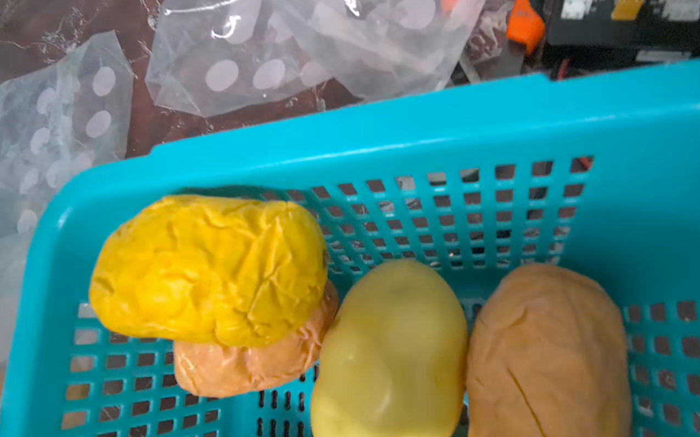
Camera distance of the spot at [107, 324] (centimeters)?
13 cm
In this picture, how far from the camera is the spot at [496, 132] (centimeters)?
10 cm
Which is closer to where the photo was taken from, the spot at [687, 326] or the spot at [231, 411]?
the spot at [687, 326]
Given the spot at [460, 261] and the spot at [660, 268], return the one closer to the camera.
the spot at [660, 268]
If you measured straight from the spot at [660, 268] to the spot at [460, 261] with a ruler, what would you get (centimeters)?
8 cm
